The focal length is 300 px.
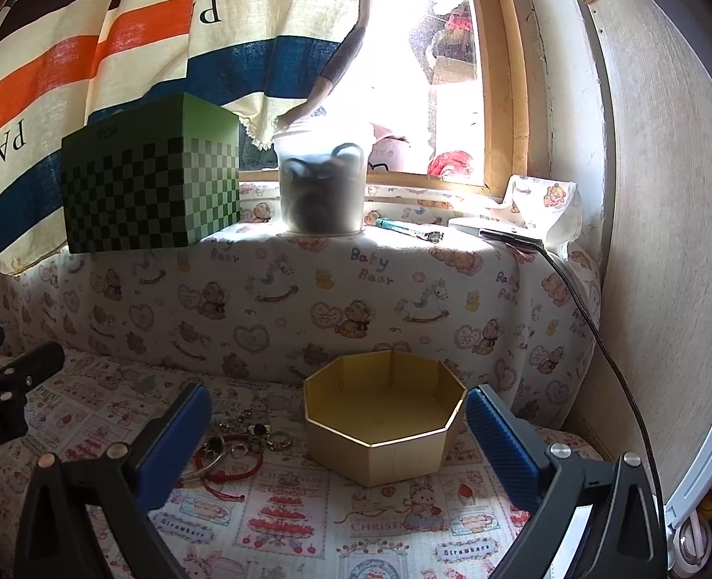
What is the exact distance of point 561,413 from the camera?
0.27m

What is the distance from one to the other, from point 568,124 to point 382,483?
1.424 ft

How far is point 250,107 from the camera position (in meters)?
0.28

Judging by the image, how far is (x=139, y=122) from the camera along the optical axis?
6.85 inches

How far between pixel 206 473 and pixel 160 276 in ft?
0.61

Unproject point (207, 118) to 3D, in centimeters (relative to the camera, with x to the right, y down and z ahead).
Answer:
(-13.3, -15.9, 21.8)

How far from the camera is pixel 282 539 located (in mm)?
126

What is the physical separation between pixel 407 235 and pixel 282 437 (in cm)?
20.6

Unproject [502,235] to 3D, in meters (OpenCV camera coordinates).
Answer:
(0.135, -0.050, 0.249)

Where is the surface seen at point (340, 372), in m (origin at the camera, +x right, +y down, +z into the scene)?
(-0.014, 0.076, 0.268)

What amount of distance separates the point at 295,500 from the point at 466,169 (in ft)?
1.43

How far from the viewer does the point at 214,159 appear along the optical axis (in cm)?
24.7

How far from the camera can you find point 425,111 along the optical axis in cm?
40.5

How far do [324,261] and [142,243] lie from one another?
16.7 centimetres

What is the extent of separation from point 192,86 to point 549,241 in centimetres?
39.7

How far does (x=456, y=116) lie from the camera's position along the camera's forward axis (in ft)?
1.33

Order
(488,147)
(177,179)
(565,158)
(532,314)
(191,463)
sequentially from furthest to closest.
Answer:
(488,147), (565,158), (532,314), (177,179), (191,463)

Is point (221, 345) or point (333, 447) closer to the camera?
point (333, 447)

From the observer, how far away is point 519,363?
249 mm

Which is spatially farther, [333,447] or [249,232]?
[249,232]

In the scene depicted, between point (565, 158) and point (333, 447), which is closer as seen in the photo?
point (333, 447)

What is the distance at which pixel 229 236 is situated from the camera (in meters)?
0.25

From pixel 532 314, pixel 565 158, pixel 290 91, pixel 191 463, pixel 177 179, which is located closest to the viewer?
pixel 191 463
